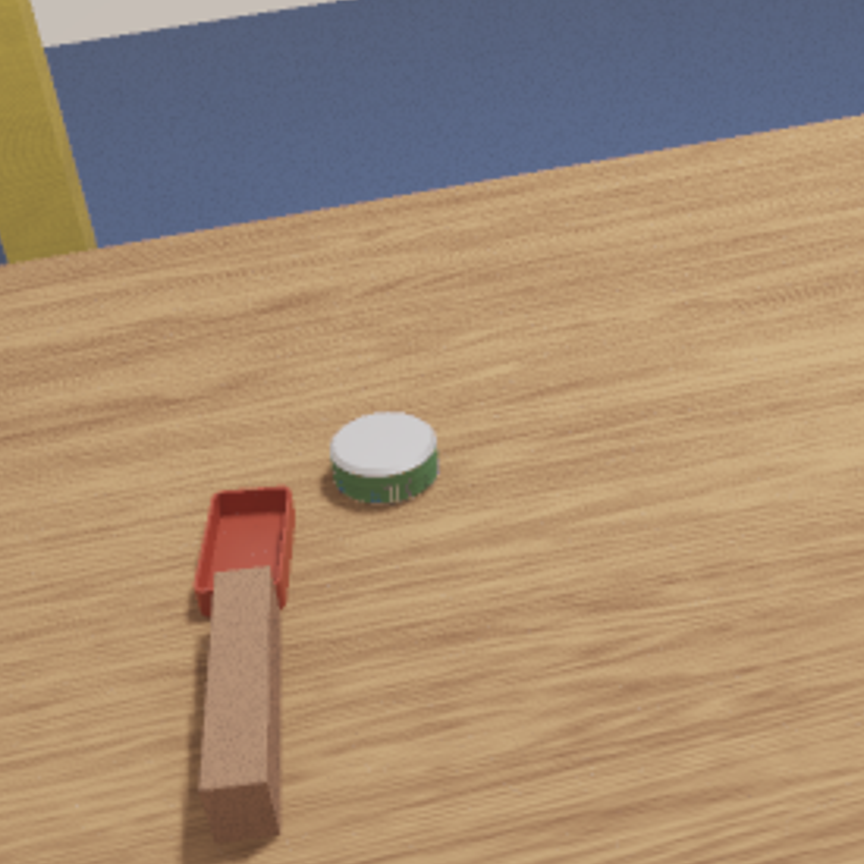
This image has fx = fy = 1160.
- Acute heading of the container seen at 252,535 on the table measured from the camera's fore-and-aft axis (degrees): 2 deg
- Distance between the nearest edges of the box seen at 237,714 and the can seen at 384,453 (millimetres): 131 millimeters
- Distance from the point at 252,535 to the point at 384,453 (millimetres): 119 millimeters
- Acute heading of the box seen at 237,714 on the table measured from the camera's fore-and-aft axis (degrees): 3 deg
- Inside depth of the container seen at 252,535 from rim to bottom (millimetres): 22 millimeters
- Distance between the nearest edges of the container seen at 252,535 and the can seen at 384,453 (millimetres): 40 millimeters
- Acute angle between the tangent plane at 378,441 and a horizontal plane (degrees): 0 deg
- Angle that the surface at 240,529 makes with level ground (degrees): 2 deg
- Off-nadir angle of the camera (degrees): 56 deg
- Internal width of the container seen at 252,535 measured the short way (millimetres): 57 millimeters
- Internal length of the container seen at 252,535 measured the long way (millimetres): 110 millimeters
